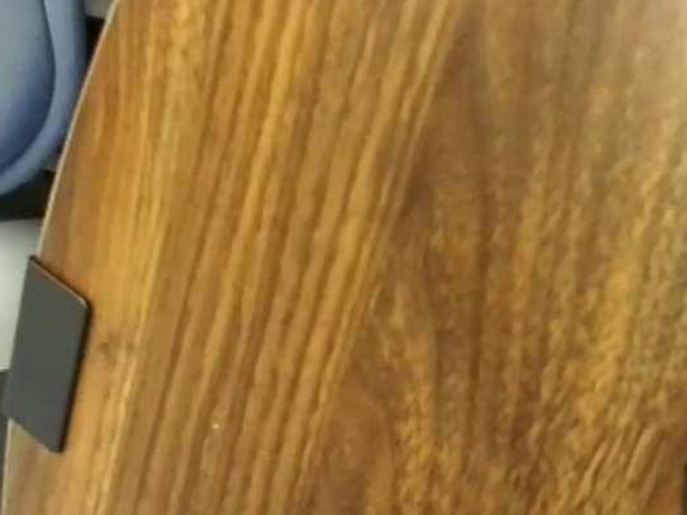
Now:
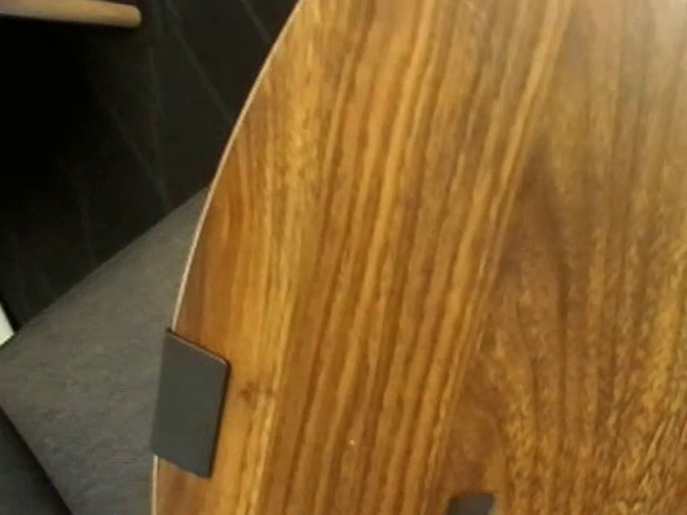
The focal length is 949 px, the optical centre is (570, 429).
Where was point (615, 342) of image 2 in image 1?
[548, 314]
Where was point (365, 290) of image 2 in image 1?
[245, 217]
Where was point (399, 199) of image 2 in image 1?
[292, 90]
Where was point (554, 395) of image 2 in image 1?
[462, 387]
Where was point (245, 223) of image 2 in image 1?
[120, 118]
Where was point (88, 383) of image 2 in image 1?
hidden
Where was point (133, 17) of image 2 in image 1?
hidden
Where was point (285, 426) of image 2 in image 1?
[145, 395]
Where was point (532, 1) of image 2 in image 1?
out of view
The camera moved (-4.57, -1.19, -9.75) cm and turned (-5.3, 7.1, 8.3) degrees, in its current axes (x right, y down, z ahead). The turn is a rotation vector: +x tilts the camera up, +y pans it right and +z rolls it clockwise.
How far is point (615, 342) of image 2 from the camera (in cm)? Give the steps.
In image 1: (548, 314)
Lens distortion: small
Without the rotation = (548, 314) rotated by (5.3, -7.1, -8.3) degrees = (405, 235)
Disparity in x = 405 - 615 = -210 px
Pixels from centre = 405 - 570 = -165 px
Depth = (focal length * move right - pixels from centre * move ahead) / disparity = (949 * (-4.57) - (-165) * (-9.75)) / (-210) = (-4336.93 - 1608.75) / (-210) = -5945.68 / (-210) = 28.3 cm
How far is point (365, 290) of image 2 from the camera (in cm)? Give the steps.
In image 1: (245, 217)
Lens distortion: small
Without the rotation = (245, 217) rotated by (5.3, -7.1, -8.3) degrees = (61, 171)
Disparity in x = 61 - 365 = -304 px
Pixels from centre = 61 - 570 = -509 px
Depth = (focal length * move right - pixels from centre * move ahead) / disparity = (949 * (-4.57) - (-509) * (-9.75)) / (-304) = (-4336.93 - 4962.75) / (-304) = -9299.68 / (-304) = 30.6 cm
